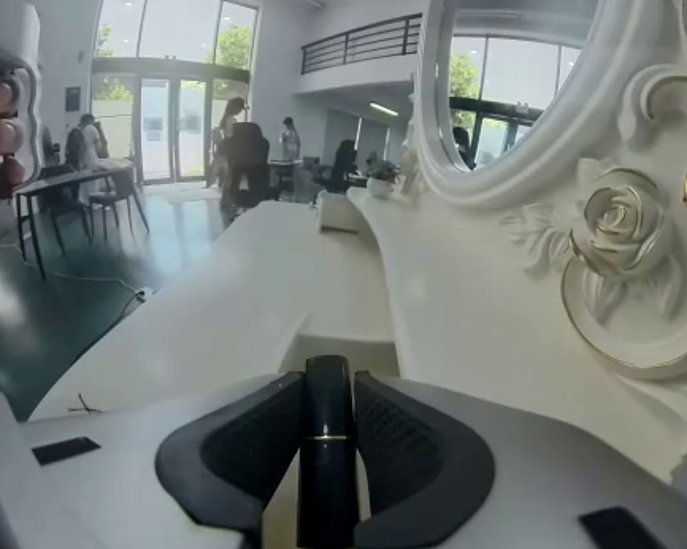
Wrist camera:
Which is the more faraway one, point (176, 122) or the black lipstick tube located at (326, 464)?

Point (176, 122)

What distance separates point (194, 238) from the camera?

215.5 centimeters

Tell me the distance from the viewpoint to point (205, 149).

412.9 centimeters

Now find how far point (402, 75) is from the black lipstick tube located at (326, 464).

440.8 centimeters

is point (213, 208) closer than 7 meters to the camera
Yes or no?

Yes

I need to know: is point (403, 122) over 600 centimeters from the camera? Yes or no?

No

